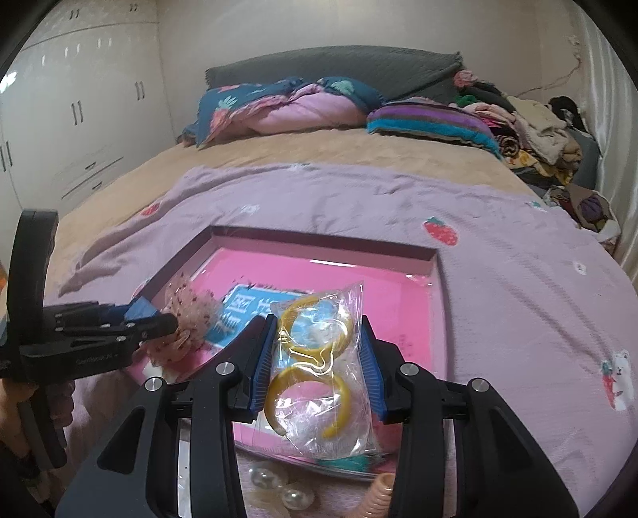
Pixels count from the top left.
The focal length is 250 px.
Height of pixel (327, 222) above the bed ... 0.000 meters.
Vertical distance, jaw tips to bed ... 0.069 meters.
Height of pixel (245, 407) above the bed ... 0.108 meters.
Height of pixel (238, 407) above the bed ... 0.108 meters.
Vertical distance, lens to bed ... 0.179 meters.
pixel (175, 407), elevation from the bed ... 0.108 meters.
